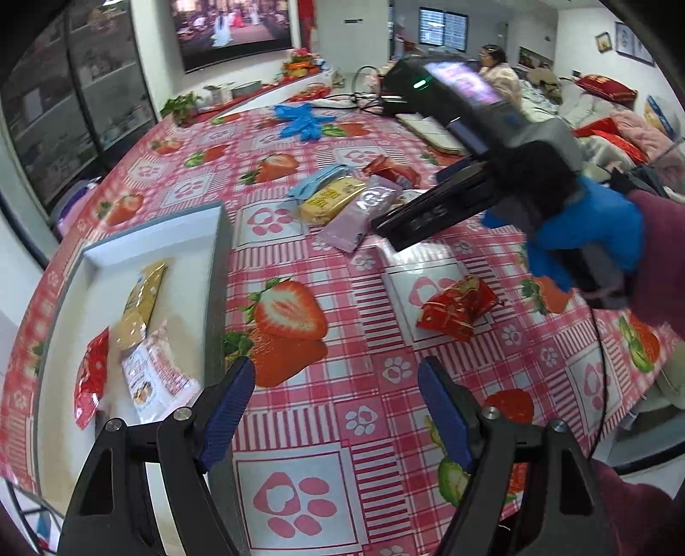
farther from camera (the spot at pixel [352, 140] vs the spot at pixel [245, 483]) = The spot at pixel [352, 140].
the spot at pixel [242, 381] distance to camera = 4 inches.
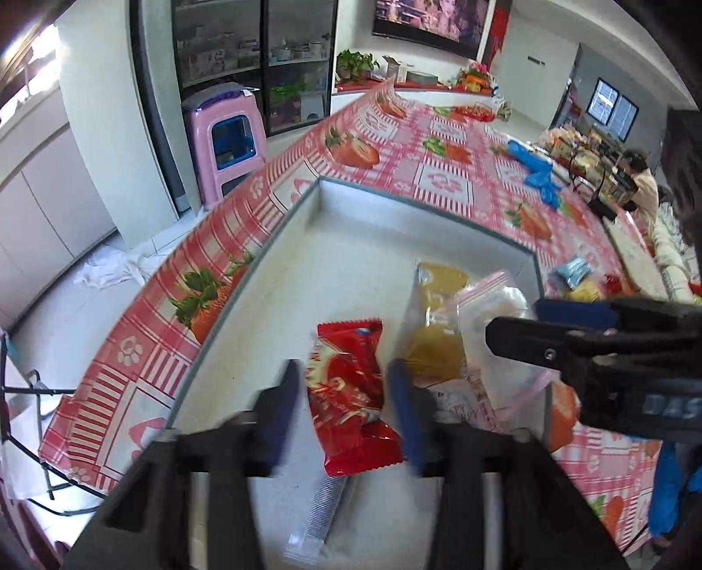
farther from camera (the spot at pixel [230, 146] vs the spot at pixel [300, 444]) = The spot at pixel [230, 146].
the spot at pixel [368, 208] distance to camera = 9 inches.
